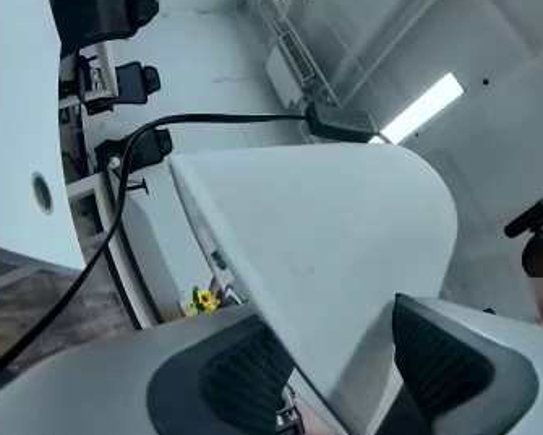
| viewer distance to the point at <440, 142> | 219.5 cm. |
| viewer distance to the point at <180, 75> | 331.3 cm. |
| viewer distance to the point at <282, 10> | 271.8 cm. |
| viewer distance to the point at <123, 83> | 240.1 cm. |
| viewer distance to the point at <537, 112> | 117.7 cm. |
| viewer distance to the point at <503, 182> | 177.9 cm. |
